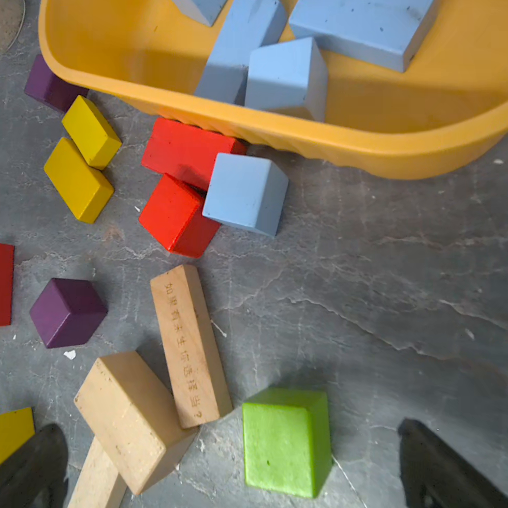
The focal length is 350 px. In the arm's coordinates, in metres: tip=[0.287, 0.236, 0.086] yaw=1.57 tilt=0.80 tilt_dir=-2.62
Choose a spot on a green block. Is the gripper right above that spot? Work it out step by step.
Green block: pixel (285, 416)
Where the gripper would land: (290, 401)
Error right in the picture ≈ -0.002 m
Error up in the picture ≈ -0.005 m
Picture right, in the arm's axes = (cos(yaw), sin(yaw)) = (cos(1.57), sin(1.57)) = (0.001, 1.000)
Picture up, in the arm's axes = (-sin(yaw), cos(yaw)) = (-1.000, 0.001)
Move = error right × picture right + error up × picture up = -0.002 × (0.001, 1.000) + (-0.005) × (-1.000, 0.001) = (0.005, -0.002) m
New position = tip + move = (0.287, 0.236) + (0.005, -0.002) = (0.292, 0.234) m
Distance to move = √(0.005² + (-0.002)²) = 0.005 m
Lined up (within 0.02 m)? 0.005 < 0.02, so yes
